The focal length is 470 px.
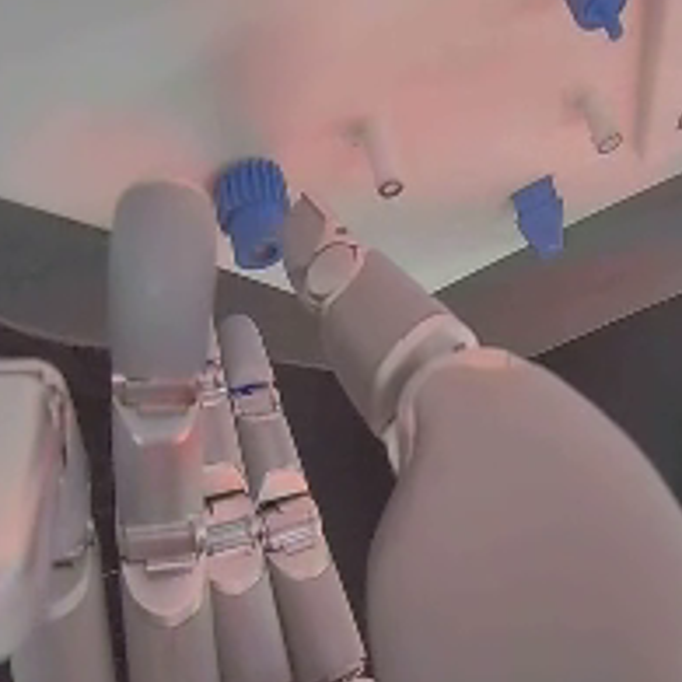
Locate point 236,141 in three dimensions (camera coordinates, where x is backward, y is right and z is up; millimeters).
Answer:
(-128, -29, 45)

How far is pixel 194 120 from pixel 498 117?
3.77 inches

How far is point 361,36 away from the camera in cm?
10.7

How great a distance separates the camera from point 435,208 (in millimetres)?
194

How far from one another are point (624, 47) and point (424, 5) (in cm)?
7.1

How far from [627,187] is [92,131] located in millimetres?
235

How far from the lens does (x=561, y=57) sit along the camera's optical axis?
125 mm

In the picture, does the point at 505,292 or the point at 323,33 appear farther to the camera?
the point at 505,292

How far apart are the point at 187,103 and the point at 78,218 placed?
5.0cm

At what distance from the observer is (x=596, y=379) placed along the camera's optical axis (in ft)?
1.997

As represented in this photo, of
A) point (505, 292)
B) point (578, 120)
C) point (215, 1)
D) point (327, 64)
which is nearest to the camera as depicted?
point (215, 1)

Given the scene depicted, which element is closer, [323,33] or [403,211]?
[323,33]

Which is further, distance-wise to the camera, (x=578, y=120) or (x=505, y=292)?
(x=505, y=292)

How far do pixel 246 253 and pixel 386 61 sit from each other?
5.8 cm

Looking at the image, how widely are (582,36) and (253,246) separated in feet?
0.355

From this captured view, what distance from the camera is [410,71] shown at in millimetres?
122

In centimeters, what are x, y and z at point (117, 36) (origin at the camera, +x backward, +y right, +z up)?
(-8.7, -4.7, 5.2)

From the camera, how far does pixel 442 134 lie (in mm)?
149

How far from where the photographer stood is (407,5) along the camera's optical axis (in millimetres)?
101

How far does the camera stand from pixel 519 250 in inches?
10.19

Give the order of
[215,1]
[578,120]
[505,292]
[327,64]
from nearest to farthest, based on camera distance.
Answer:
[215,1]
[327,64]
[578,120]
[505,292]

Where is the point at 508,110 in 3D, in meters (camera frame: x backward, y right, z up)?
(-0.145, 0.054, 0.062)

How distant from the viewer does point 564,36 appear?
4.61 inches
